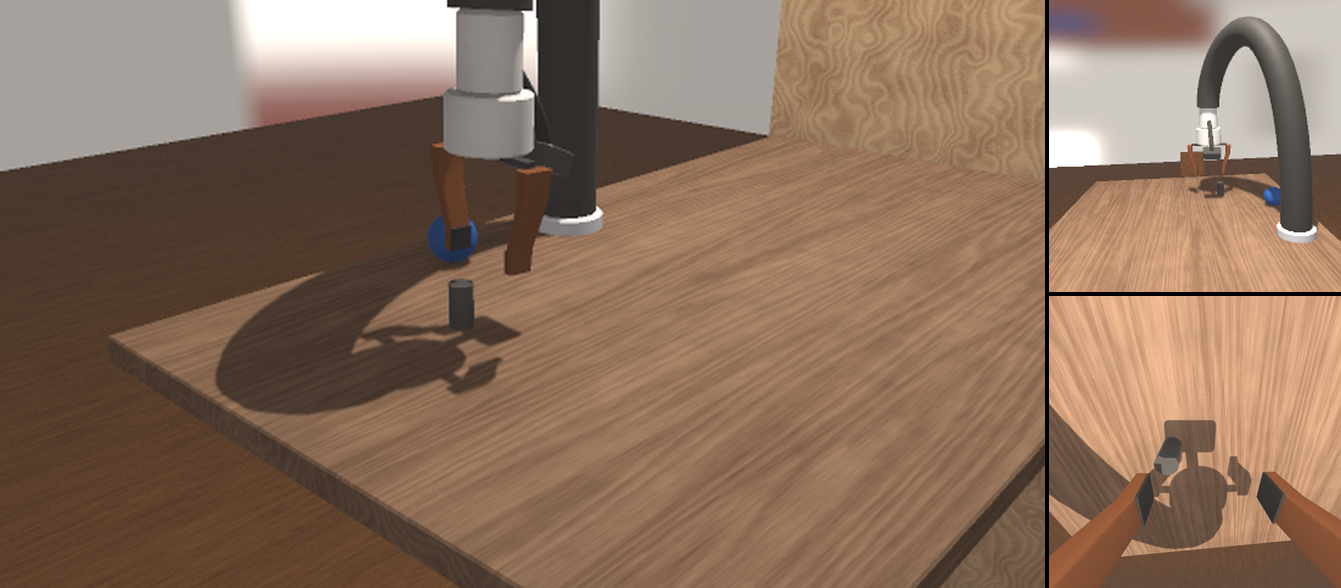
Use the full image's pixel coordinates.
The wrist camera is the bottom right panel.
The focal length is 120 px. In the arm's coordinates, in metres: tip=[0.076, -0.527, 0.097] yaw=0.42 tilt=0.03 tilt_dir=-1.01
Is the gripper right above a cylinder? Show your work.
Cylinder: pixel (1168, 456)
Spot straight below the gripper: (1199, 442)
Error right in the image ≈ -0.032 m
Error up in the image ≈ 0.006 m (measured in the arm's xy plane; from this camera angle, the point appears below the landing spot)
Image right, in the arm's axes = (cos(yaw), sin(yaw)) = (cos(0.42), sin(0.42)) = (0.913, 0.408)
Image up, in the arm's axes = (-sin(yaw), cos(yaw)) = (-0.408, 0.913)
Move = error right × image right + error up × image up = -0.032 × (0.913, 0.408) + 0.006 × (-0.408, 0.913) = (-0.032, -0.008) m
New position = tip + move = (0.076, -0.527) + (-0.032, -0.008) = (0.044, -0.535) m
Distance to move = √((-0.032)² + (-0.008)²) = 0.033 m
Lined up (within 0.02 m)? 0.033 ≥ 0.02, so no
